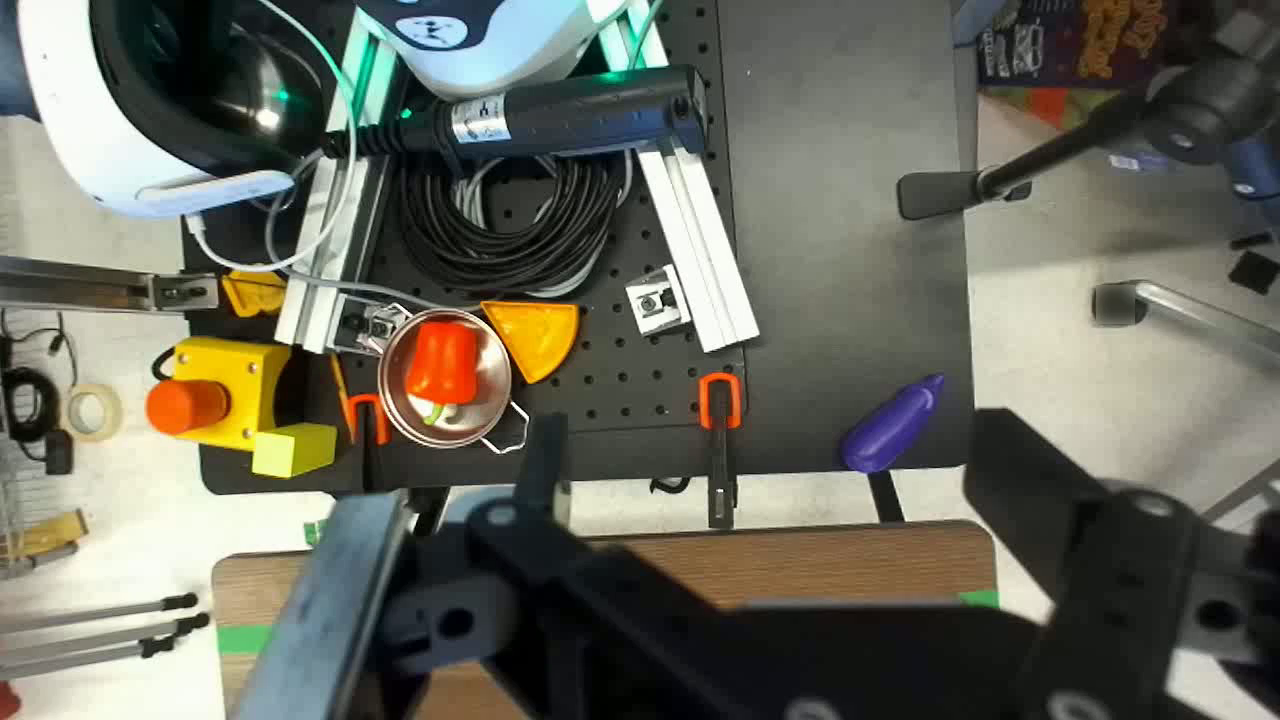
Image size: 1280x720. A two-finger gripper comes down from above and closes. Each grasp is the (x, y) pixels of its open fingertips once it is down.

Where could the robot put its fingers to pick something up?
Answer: [[869, 395], [924, 458]]

